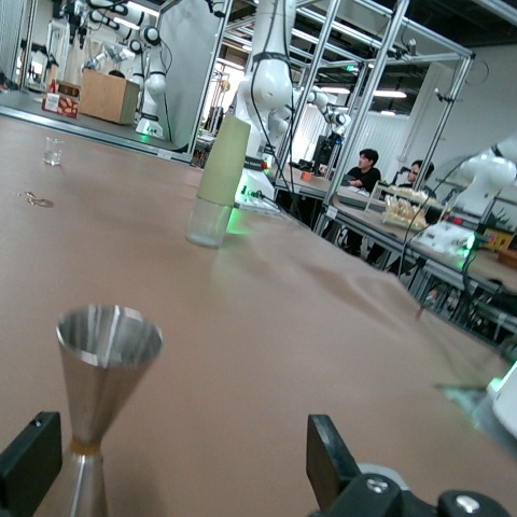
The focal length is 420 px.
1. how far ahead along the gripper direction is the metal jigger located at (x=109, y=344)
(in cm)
1.9 centimeters
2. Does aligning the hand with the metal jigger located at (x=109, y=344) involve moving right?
no
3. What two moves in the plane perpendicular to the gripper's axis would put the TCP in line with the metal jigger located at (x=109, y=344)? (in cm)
left by 3.4 centimeters / up by 2.6 centimeters
